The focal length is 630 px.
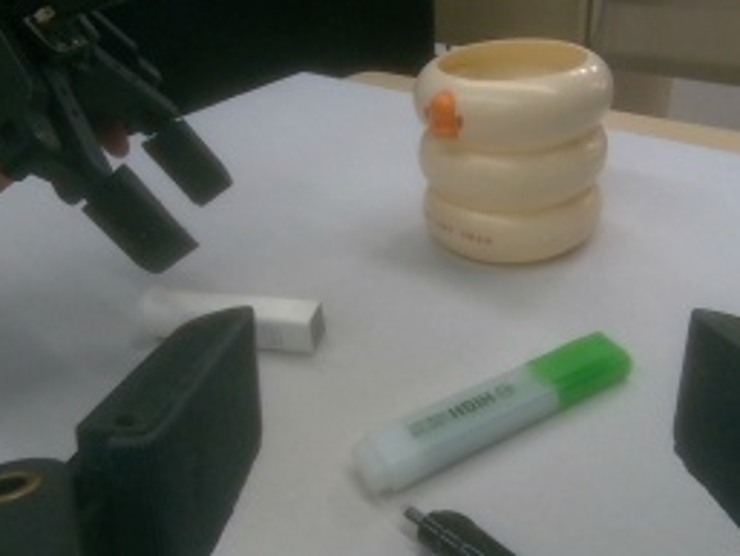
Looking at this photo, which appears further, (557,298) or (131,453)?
(557,298)

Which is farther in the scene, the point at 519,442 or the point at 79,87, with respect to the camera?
the point at 79,87

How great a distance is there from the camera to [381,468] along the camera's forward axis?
0.22m

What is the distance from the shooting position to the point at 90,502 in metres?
0.07

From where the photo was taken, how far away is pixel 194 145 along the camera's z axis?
322 millimetres

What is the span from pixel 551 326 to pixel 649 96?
1663mm

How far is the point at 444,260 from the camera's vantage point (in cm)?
35.7

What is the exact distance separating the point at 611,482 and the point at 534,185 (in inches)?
6.00

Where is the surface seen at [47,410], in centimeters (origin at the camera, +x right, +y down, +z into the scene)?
(-14.5, 6.0, 29.0)

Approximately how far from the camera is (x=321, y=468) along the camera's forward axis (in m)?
0.24

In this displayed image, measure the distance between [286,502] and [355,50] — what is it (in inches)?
47.59

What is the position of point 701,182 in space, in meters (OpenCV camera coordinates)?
(0.218, -0.062, 0.399)

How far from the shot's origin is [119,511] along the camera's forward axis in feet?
0.22

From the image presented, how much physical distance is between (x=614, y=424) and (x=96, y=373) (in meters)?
0.24

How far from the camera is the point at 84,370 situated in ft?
1.02

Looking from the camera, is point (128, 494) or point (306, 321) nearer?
point (128, 494)

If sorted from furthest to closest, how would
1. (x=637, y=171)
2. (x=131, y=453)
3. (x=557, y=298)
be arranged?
(x=637, y=171), (x=557, y=298), (x=131, y=453)

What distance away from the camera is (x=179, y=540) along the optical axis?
70 mm

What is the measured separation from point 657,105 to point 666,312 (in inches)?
64.55

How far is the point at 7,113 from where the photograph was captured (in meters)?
0.23

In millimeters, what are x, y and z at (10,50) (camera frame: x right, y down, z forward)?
(-124, -79, 227)

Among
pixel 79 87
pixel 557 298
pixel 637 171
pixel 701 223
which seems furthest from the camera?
pixel 637 171

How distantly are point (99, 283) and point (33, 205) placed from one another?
0.497ft
